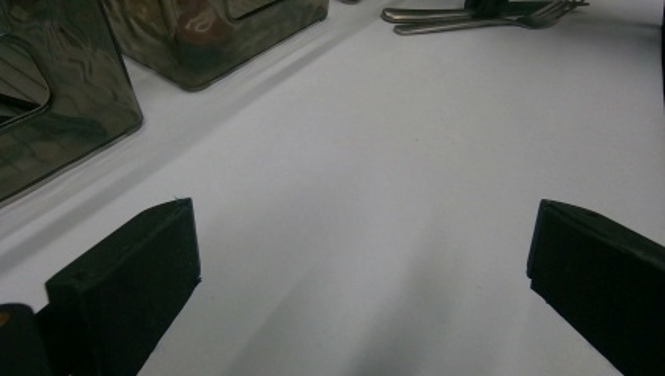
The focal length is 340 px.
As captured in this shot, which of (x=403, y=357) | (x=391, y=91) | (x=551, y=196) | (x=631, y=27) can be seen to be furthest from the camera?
(x=631, y=27)

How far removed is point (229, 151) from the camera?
0.181m

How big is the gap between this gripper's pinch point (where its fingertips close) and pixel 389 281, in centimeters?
4.6

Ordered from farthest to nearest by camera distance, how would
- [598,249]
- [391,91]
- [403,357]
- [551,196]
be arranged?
1. [391,91]
2. [551,196]
3. [403,357]
4. [598,249]

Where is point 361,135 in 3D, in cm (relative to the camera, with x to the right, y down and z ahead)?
(1.7, -3.1, 19.9)

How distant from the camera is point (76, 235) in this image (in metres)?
0.141

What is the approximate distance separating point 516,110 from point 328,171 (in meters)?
0.145

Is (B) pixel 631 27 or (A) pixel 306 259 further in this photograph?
(B) pixel 631 27

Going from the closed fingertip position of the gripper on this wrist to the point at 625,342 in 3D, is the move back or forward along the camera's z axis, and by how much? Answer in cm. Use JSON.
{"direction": "back", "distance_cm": 5.0}

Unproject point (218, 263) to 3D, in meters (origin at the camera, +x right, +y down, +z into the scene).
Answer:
(-0.047, 0.031, 0.140)

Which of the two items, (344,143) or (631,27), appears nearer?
(344,143)

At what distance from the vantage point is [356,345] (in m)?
0.125

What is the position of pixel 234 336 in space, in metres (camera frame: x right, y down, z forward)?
(-0.036, 0.054, 0.123)

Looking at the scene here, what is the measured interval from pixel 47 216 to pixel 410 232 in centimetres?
16.0

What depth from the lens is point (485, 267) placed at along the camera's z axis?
152 mm

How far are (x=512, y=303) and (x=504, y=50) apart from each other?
0.227m

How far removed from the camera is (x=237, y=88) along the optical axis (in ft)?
0.707

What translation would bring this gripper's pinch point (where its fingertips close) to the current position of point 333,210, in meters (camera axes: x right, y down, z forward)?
(-0.009, 0.003, 0.050)

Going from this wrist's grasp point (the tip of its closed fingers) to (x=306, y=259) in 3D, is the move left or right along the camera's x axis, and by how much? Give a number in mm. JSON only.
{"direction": "left", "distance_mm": 21}

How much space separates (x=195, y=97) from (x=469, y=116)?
173 millimetres

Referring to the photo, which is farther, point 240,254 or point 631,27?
point 631,27

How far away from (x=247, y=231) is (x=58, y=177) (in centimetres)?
9.4

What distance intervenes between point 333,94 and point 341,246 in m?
0.111

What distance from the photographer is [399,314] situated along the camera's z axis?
13.4cm

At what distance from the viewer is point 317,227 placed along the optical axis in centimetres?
15.6

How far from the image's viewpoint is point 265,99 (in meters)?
0.211

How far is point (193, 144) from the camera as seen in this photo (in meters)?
0.181
